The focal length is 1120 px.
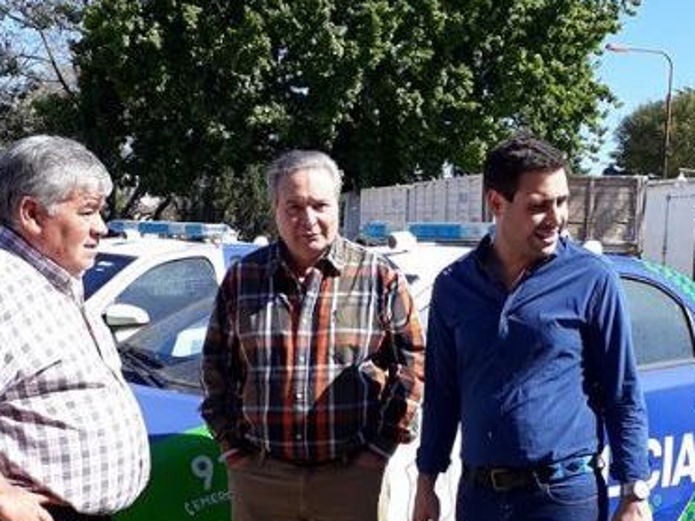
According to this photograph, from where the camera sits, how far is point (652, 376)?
13.6ft

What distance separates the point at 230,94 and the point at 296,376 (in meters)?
22.1

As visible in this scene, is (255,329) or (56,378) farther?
(255,329)

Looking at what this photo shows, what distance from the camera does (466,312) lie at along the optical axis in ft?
9.56

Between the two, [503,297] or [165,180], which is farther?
[165,180]

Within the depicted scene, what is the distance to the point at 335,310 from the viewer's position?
3.11 metres

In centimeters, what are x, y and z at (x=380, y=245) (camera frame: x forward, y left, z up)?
(476, -14, 6)

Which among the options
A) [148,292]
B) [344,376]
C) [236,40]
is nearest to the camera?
[344,376]

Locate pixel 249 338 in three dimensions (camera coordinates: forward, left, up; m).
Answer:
(3.11, 0.27, -0.22)

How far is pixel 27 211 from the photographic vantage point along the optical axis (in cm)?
260

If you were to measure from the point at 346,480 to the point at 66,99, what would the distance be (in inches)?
1015

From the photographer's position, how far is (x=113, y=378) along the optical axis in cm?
270

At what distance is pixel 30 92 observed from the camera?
118ft

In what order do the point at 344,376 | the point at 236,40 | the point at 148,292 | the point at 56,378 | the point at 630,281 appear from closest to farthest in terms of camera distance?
the point at 56,378
the point at 344,376
the point at 630,281
the point at 148,292
the point at 236,40

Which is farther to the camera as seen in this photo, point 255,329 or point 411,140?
point 411,140

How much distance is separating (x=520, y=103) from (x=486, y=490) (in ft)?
77.7

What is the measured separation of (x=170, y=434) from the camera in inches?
135

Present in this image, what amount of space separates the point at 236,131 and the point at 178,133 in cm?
163

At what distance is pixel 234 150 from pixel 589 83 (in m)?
8.48

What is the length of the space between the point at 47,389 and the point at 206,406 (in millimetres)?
725

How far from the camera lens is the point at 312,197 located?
10.1 feet

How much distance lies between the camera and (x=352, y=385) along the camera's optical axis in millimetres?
3069

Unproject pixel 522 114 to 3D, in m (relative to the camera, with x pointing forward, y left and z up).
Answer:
(26.13, -4.03, 3.32)
